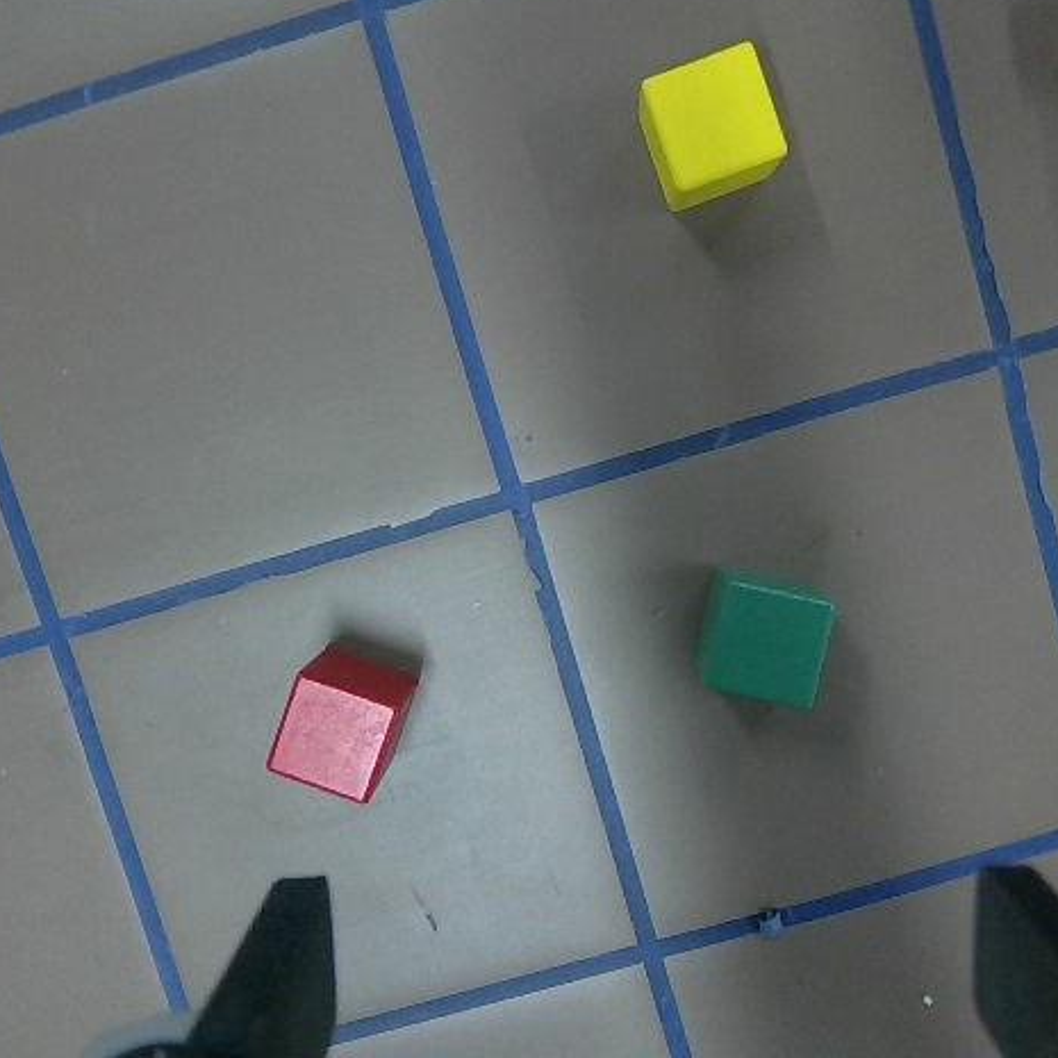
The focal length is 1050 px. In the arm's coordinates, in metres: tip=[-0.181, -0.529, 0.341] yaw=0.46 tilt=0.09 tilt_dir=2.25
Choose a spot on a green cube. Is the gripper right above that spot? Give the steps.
Green cube: at (767, 631)
Spot straight below the gripper: (610, 616)
Offset right in the picture: about 0.067 m
Offset up in the picture: about -0.002 m
Picture right, in the arm's axes = (cos(yaw), sin(yaw)) = (cos(0.46), sin(0.46)) = (0.896, 0.444)
Picture up, in the arm's axes = (-sin(yaw), cos(yaw)) = (-0.444, 0.896)
Move = offset right * picture right + offset up * picture up = 0.067 * (0.896, 0.444) + (-0.002) * (-0.444, 0.896) = (0.061, 0.028) m
Target = tip + move = (-0.181, -0.529) + (0.061, 0.028) = (-0.120, -0.501) m
Length of the move = sqrt(0.061^2 + 0.028^2) = 0.067 m
Lined up (within 0.02 m)? 0.067 >= 0.02, so no
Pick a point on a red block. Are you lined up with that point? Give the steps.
Red block: at (346, 706)
Spot straight below the gripper: (610, 616)
Offset right in the picture: about -0.118 m
Offset up in the picture: about -0.032 m
Picture right, in the arm's axes = (cos(yaw), sin(yaw)) = (cos(0.46), sin(0.46)) = (0.896, 0.444)
Picture up, in the arm's axes = (-sin(yaw), cos(yaw)) = (-0.444, 0.896)
Move = offset right * picture right + offset up * picture up = -0.118 * (0.896, 0.444) + (-0.032) * (-0.444, 0.896) = (-0.092, -0.081) m
Target = tip + move = (-0.181, -0.529) + (-0.092, -0.081) = (-0.273, -0.610) m
Length of the move = sqrt((-0.092)^2 + (-0.081)^2) = 0.123 m
Lined up (within 0.02 m)? 0.123 >= 0.02, so no
